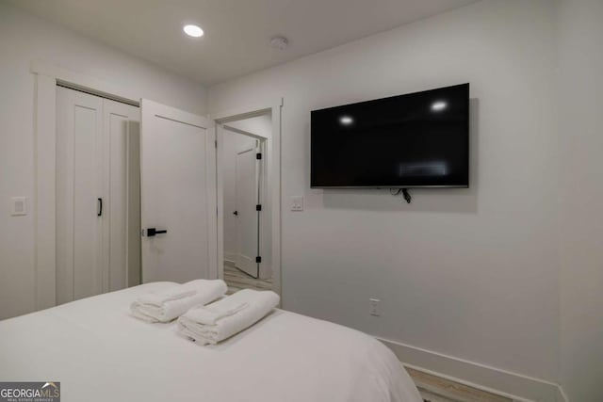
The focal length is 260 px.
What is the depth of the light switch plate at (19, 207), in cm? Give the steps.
Endpoints: (18, 196), (18, 216)
True span ≈ 13.4 cm
Span in the image = 216 − 196 = 20 px
Depth = focal length × true span / span in the image = 260 × 13.4 / 20 = 174.2 cm
